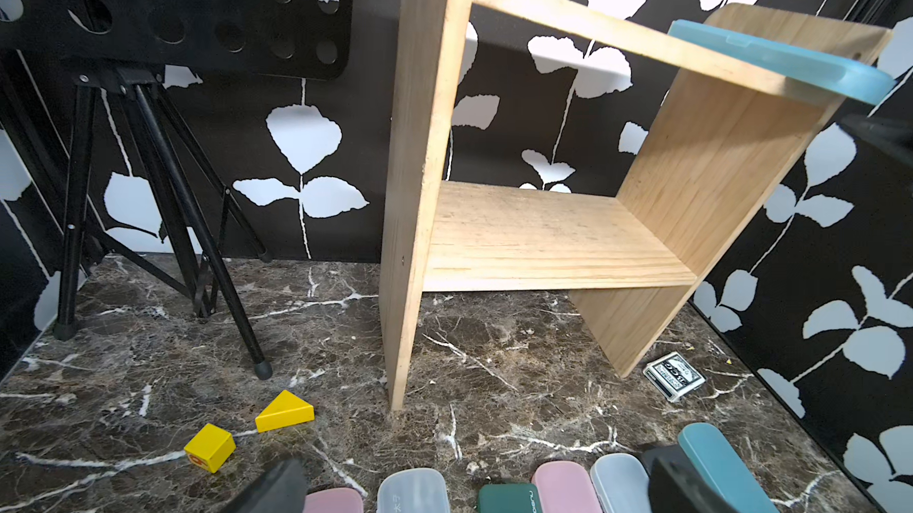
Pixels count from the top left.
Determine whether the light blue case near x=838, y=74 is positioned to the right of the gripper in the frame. Yes.
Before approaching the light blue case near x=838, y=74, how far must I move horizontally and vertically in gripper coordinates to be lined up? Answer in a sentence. Aligning the claw with the light blue case near x=838, y=74 in the gripper's frame takes 27.6 cm right and 10.2 cm up.
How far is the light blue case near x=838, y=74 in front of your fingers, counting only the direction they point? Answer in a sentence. Along where the gripper points, the separation between its tips and the light blue case near x=838, y=74 is 24.3 cm.
